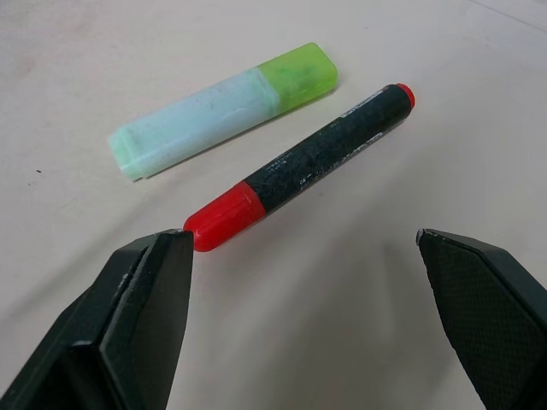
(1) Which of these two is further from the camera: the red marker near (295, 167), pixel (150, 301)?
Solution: red marker near (295, 167)
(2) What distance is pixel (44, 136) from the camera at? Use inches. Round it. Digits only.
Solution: 6
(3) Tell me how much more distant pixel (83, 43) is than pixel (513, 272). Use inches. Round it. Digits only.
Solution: 4
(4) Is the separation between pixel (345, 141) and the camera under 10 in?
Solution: Yes.
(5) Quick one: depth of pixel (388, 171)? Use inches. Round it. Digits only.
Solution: 6
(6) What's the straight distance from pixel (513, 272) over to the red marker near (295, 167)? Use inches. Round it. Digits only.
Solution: 3
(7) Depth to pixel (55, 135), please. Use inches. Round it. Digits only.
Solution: 6
